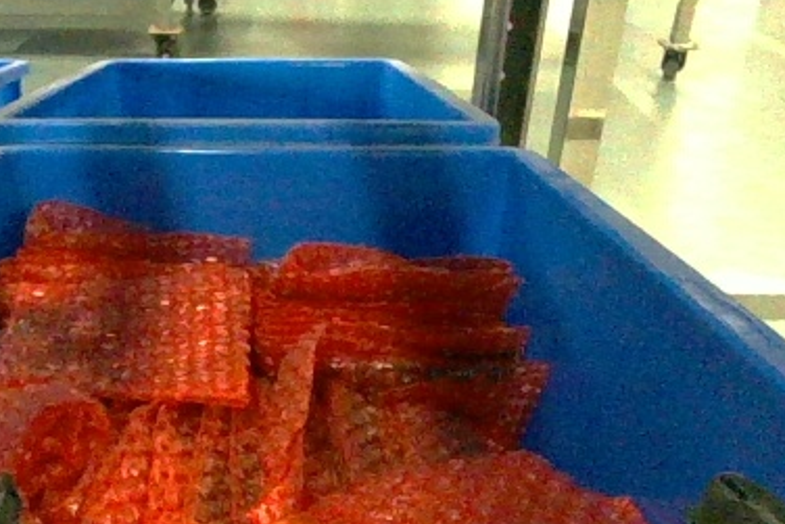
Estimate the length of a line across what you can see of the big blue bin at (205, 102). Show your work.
Actual size ≈ 34.5 cm
Endpoints: (24, 102), (462, 102)
Size in the image = 462 - 24 = 438 px
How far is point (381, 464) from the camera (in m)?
0.381
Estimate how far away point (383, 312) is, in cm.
45.4
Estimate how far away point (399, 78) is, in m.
0.865
